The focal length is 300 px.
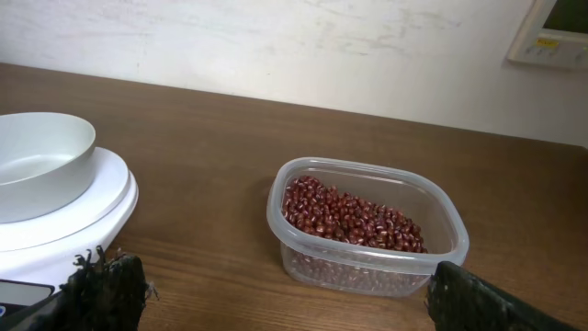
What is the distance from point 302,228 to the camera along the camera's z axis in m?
0.238

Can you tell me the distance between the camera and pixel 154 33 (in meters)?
0.567

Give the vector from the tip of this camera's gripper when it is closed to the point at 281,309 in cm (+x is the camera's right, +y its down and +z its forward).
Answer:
(-0.8, 8.4, 14.9)

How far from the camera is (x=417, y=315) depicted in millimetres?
252

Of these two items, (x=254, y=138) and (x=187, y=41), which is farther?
(x=187, y=41)

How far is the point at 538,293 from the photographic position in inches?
11.18

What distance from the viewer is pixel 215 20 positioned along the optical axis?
0.543 meters

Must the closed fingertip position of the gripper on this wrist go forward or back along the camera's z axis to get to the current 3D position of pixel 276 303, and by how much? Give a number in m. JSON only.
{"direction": "forward", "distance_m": 0.153}

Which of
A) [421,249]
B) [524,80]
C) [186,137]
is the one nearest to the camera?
[421,249]

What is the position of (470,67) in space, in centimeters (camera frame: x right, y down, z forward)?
(32.3, -17.5, 53.3)

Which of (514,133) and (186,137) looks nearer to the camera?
(186,137)

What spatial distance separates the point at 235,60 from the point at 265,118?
0.458ft

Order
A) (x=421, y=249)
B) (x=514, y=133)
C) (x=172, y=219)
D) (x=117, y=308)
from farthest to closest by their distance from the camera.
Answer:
(x=514, y=133) > (x=172, y=219) > (x=421, y=249) > (x=117, y=308)

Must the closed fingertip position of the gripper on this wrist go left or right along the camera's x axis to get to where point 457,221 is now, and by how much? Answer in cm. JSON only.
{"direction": "right", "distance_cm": 13.6}

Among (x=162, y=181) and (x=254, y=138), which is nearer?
(x=162, y=181)

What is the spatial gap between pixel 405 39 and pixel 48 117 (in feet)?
1.730

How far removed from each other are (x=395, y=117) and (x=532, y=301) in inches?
15.54

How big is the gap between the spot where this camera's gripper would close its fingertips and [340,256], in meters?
0.126

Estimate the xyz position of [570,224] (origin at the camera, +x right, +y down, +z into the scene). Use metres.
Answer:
(0.355, 0.076, 0.377)

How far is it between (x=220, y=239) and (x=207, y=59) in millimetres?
412

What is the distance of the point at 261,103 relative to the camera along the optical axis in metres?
0.594

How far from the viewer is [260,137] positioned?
1.567 ft

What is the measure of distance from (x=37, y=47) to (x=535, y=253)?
90.1 centimetres

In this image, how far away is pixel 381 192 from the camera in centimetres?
30.6

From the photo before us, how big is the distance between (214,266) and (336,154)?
258 millimetres

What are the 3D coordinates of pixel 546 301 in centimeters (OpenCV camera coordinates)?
(23.9, 12.8, 27.8)

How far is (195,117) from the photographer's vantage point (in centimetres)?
51.1
